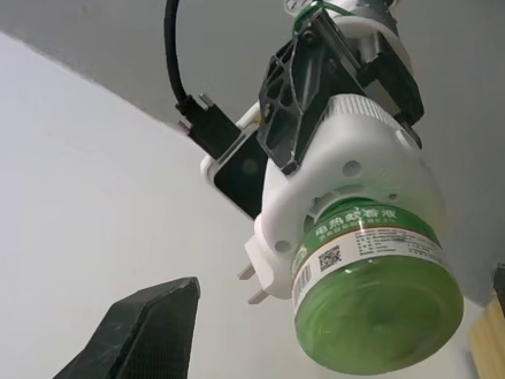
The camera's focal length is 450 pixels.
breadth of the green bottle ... 4.1 centimeters
